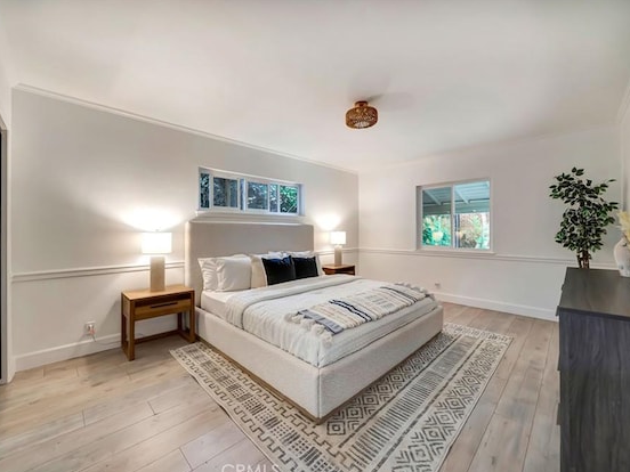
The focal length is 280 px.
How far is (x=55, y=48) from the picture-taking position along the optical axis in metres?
1.97

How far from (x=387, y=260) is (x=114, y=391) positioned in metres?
4.46

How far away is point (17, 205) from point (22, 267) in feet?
1.76

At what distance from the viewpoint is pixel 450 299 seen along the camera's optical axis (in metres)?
4.59

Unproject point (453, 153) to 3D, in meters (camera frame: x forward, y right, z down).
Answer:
(4.48, 2.22, -1.32)

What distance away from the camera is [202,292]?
3.29 m

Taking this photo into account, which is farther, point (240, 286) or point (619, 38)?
point (240, 286)

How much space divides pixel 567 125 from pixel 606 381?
3.54 meters

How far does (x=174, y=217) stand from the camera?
11.0 ft

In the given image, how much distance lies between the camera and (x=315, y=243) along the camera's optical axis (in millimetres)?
5023

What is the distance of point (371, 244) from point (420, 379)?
11.5 ft

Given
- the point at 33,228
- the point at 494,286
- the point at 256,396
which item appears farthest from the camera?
the point at 494,286

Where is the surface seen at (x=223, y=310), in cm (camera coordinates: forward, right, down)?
(279, -91, 74)

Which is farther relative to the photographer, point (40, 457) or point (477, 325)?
point (477, 325)

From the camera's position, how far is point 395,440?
5.41 feet

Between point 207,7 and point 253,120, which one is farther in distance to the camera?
point 253,120

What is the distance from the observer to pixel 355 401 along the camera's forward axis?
2.02m

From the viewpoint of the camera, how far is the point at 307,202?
4837 millimetres

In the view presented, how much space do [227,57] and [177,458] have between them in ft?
8.42

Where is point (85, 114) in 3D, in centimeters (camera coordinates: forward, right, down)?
(276, -225, -119)

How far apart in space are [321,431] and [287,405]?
1.15 ft

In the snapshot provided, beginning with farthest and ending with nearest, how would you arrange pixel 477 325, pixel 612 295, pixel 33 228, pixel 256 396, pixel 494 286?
1. pixel 494 286
2. pixel 477 325
3. pixel 33 228
4. pixel 256 396
5. pixel 612 295

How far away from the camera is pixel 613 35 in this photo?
182 centimetres
